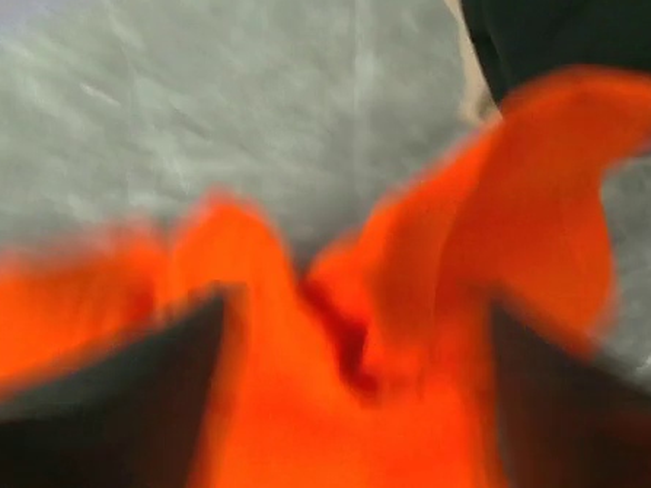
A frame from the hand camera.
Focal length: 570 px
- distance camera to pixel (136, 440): 0.098 m.
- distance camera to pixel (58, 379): 0.088 m.
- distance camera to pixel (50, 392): 0.085 m.
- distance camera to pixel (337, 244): 0.413 m.
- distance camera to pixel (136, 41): 0.488 m.
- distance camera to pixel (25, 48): 0.538 m.
